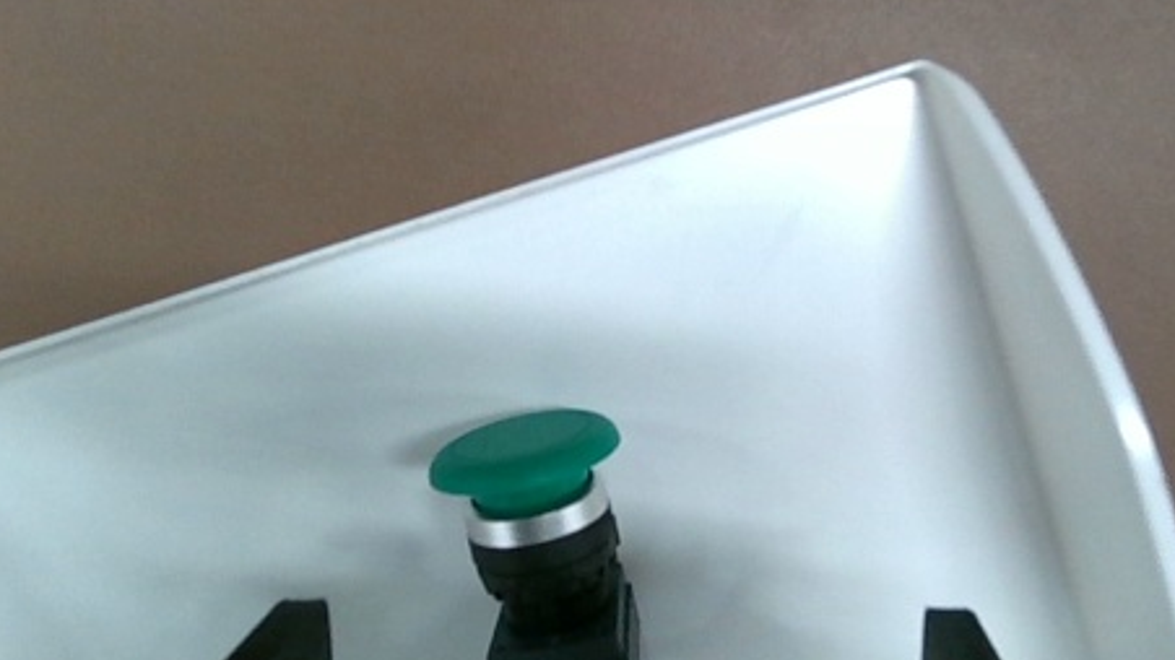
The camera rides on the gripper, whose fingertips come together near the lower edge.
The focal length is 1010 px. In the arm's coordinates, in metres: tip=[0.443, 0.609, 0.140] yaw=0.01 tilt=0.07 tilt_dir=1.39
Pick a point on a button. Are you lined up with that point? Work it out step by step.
Button: at (549, 601)
Where the gripper would land: (651, 495)
Gap right in the image: about -0.020 m
Gap up in the image: about -0.013 m
Image right, in the arm's axes = (cos(yaw), sin(yaw)) = (cos(0.01), sin(0.01)) = (1.000, 0.010)
Image up, in the arm's axes = (-sin(yaw), cos(yaw)) = (-0.010, 1.000)
Move = gap right * image right + gap up * image up = -0.020 * (1.000, 0.010) + (-0.013) * (-0.010, 1.000) = (-0.020, -0.013) m
Goal = tip + move = (0.443, 0.609) + (-0.020, -0.013) = (0.423, 0.596) m
Distance to move = sqrt((-0.020)^2 + (-0.013)^2) = 0.024 m
Lined up (within 0.02 m)? 0.024 >= 0.02, so no
